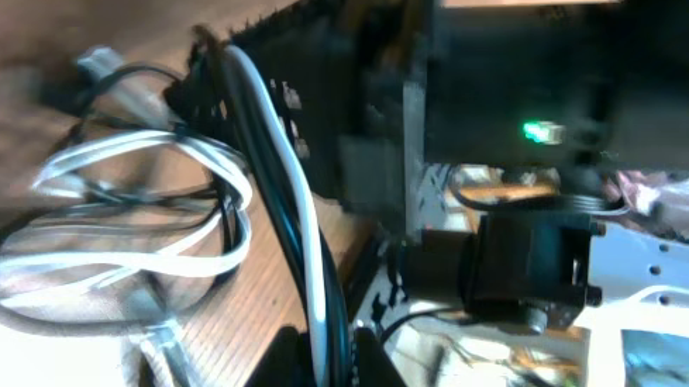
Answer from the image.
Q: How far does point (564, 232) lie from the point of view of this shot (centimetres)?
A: It's roughly 31.1cm from the lens.
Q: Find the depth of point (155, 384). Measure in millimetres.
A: Somewhere near 237mm.
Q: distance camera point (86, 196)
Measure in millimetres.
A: Its depth is about 209mm.
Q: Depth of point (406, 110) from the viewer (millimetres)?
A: That's 133mm.
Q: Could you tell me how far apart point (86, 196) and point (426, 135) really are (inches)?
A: Straight line: 6.3in.
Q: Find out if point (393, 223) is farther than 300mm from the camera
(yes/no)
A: No.
